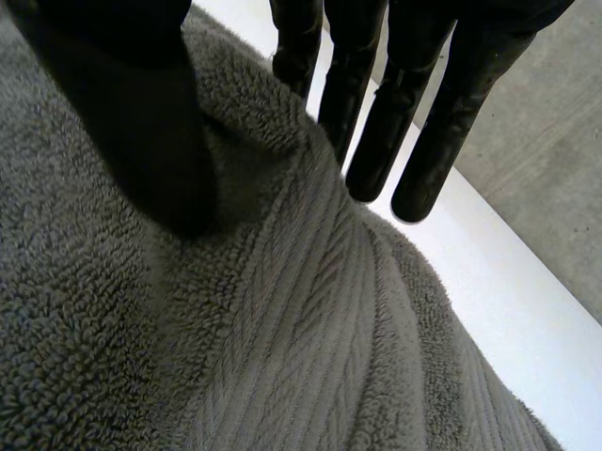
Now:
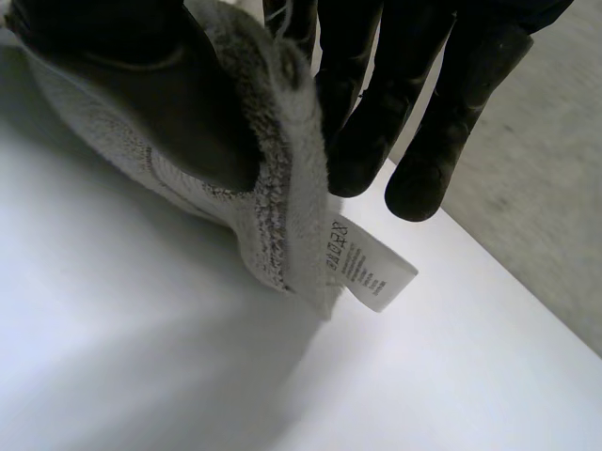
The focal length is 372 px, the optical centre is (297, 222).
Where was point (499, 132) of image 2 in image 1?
out of view
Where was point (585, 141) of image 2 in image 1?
out of view
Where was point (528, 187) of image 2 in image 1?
out of view
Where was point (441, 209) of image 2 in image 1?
[560, 284]
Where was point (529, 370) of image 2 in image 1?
out of view
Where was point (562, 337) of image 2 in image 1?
out of view
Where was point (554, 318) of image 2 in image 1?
out of view
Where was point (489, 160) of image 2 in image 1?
out of view
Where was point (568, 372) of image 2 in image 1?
out of view
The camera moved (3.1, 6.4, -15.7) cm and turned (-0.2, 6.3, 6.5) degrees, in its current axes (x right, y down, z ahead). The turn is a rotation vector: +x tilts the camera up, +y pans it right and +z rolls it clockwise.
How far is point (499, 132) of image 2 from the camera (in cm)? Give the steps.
Same point in image 1: out of view, so can't triangulate
Depth ≈ 60.0 cm
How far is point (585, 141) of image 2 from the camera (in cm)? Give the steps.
Same point in image 1: out of view, so can't triangulate
Depth ≈ 53.1 cm
